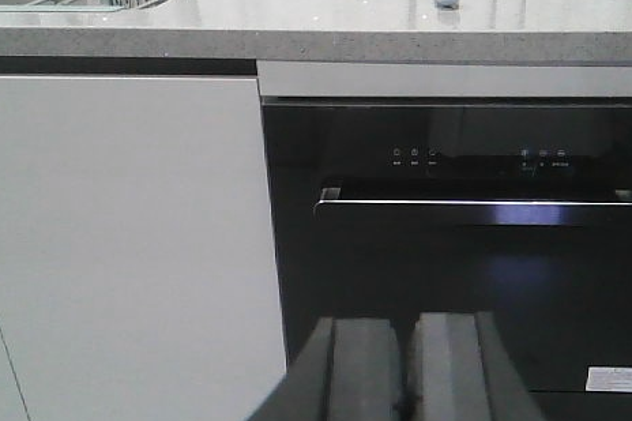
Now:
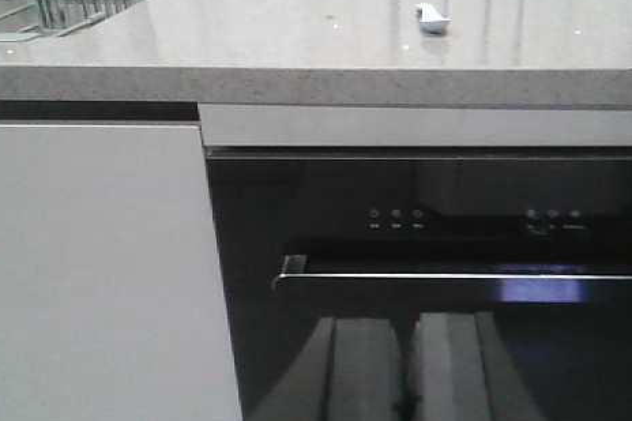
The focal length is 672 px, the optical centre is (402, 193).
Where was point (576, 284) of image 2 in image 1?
[560, 209]
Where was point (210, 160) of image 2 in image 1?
[265, 106]
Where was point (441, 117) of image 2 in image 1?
[452, 72]
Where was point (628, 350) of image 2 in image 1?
[607, 273]
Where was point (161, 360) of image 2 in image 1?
[219, 278]
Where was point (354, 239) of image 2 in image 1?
[380, 174]
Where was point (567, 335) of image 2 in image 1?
[555, 259]
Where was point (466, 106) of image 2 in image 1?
[472, 63]
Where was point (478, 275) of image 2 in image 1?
[480, 202]
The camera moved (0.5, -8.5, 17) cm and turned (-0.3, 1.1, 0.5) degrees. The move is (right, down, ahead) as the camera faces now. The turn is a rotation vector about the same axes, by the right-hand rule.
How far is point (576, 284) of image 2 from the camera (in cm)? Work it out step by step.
Same point in image 1: (560, 209)
Lens distortion: small
Corrected for the turn = (560, 209) rotated by (0.3, -1.1, -0.5) degrees = (547, 204)
Parallax in y = 204 - 284 = -80 px
Pixels from centre = 204 - 193 = 11 px
Depth = (focal length × move down - pixels from centre × move ahead) / parallax = (672 × (-8.5) - 11 × 17) / (-80) = (-5712 - 187) / (-80) = -5899 / (-80) = 73.7 cm
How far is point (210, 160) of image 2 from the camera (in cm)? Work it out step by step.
Same point in image 1: (265, 106)
Lens distortion: small
Corrected for the turn = (265, 106) rotated by (0.3, -1.1, -0.5) degrees = (251, 103)
Parallax in y = 103 - 160 = -57 px
Pixels from centre = 103 - 193 = -90 px
Depth = (focal length × move down - pixels from centre × move ahead) / parallax = (672 × (-8.5) - (-90) × 17) / (-57) = (-5712 - (-1530)) / (-57) = -4182 / (-57) = 73.4 cm
